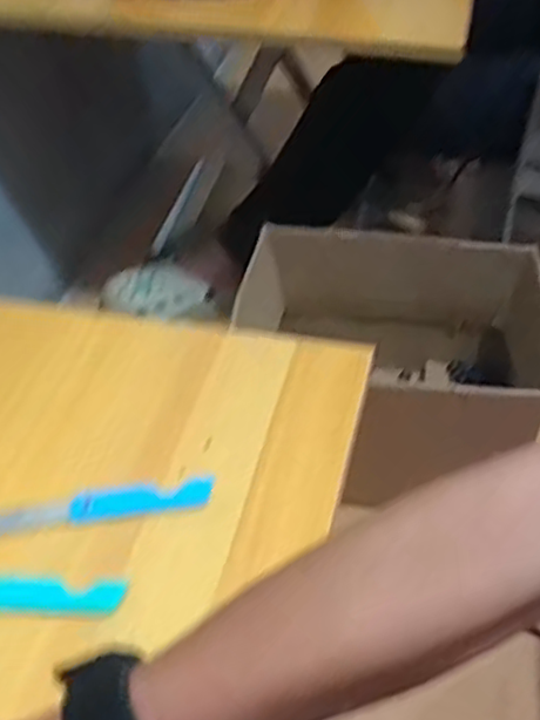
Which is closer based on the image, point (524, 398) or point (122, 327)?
point (122, 327)

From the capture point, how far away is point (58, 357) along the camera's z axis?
48.7cm

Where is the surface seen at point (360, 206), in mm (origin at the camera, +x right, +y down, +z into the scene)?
(168, -272, 1417)

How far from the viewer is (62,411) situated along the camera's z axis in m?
0.460

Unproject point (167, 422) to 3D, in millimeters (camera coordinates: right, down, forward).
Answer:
(-59, 38, 452)

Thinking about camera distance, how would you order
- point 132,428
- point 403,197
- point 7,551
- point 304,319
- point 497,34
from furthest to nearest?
point 403,197 → point 304,319 → point 497,34 → point 132,428 → point 7,551

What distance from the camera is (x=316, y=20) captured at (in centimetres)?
96.9

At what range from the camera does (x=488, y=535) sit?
214 millimetres

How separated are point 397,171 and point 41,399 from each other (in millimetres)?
989

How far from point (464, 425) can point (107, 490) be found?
1.678 feet

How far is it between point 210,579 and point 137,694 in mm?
135

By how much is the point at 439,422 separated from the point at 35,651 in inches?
22.57

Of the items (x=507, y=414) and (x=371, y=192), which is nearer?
(x=507, y=414)

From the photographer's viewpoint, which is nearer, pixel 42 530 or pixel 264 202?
pixel 42 530

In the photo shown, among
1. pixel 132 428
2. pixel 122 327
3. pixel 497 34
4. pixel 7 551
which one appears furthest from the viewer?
pixel 497 34

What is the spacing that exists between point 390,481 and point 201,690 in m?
0.717

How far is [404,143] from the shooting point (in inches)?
50.13

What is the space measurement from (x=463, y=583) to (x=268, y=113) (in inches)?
50.09

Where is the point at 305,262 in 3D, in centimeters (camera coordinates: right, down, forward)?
(5.1, -12.9, 105.7)

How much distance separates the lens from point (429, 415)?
832 mm

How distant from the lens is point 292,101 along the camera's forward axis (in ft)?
4.325

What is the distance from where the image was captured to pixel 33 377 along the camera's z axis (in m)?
0.478

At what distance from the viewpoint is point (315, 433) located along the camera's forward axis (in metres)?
0.424
